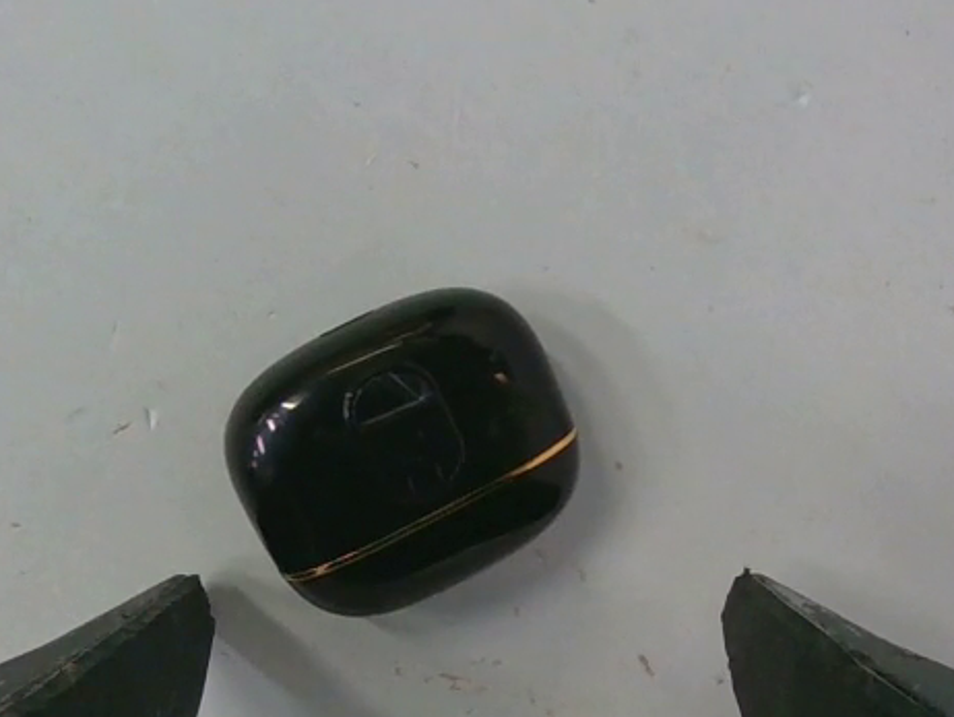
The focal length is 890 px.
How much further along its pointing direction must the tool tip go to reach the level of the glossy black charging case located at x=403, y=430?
0.8 cm
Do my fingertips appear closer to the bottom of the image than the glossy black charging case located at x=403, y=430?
yes
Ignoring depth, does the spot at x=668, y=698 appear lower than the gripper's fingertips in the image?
yes
